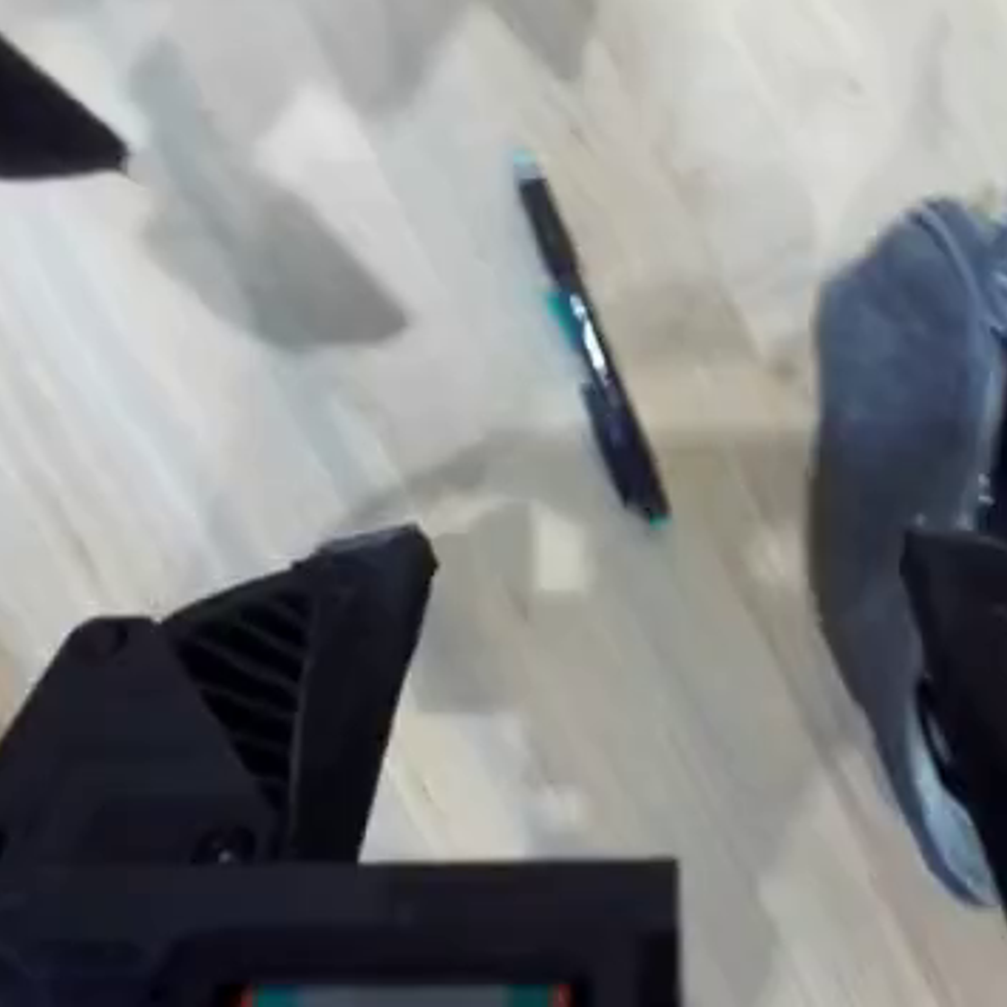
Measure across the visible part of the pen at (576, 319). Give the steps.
Physical size ≈ 14.0 cm
Edge pixels: (516, 159), (653, 522)
Apparent size = √((653 - 516)² + (522 - 159)²) = 388 px
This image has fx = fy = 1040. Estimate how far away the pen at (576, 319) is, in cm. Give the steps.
Depth = focal length · physical size / apparent size = 1040 · 14.0 / 388 = 37.5 cm
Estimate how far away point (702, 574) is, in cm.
38.7
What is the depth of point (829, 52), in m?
0.38
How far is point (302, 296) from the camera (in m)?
0.37
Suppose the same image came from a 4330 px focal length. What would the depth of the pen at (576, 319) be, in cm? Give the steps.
Depth = focal length · physical size / apparent size = 4330 · 14.0 / 388 = 156.2 cm
